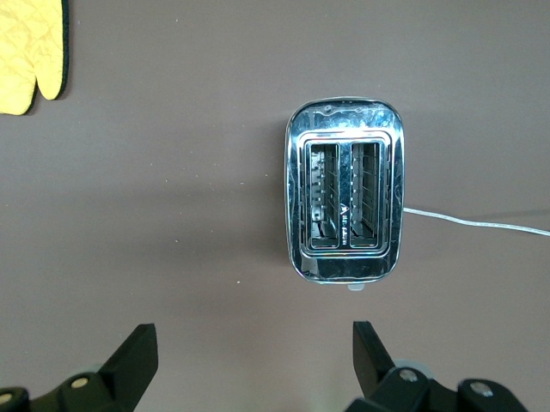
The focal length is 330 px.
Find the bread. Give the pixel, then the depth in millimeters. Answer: I don't see the bread anywhere in the frame.
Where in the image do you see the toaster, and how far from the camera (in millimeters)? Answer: column 344, row 191, 443 millimetres
